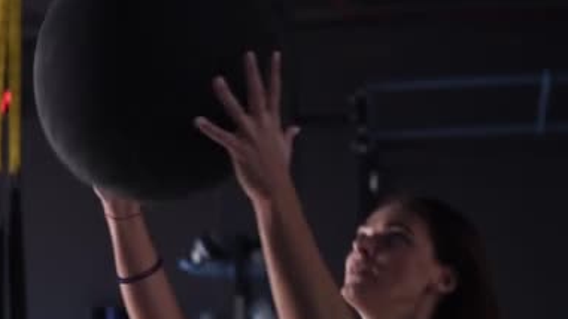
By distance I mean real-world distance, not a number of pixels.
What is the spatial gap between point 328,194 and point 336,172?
122 millimetres

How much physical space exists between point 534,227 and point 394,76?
40.7 inches

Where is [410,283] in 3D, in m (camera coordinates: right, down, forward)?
(0.17, 0.17, 1.60)

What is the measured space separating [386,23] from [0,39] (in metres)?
4.40

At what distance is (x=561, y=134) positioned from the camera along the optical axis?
235 inches

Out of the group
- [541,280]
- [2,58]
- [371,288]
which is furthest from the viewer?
[541,280]

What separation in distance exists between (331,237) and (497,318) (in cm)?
443

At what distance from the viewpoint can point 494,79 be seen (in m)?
4.36

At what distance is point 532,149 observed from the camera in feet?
19.6

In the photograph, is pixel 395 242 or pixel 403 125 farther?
pixel 403 125

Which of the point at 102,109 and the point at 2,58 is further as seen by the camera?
the point at 2,58

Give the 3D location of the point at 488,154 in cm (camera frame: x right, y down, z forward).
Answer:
(102, -3, 601)

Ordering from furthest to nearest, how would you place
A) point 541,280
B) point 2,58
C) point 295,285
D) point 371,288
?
point 541,280
point 2,58
point 371,288
point 295,285

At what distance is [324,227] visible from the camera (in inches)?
239

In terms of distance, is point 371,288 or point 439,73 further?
point 439,73

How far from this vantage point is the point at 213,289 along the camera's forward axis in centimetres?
623

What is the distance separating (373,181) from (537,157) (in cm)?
135

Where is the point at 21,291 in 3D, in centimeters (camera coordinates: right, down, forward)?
(-40, 20, 180)

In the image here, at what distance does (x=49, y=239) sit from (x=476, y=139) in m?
2.31

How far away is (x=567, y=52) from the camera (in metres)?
6.03

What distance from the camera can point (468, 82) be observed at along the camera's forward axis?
4.42 meters

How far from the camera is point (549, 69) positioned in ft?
19.8

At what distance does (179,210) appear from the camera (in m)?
6.22
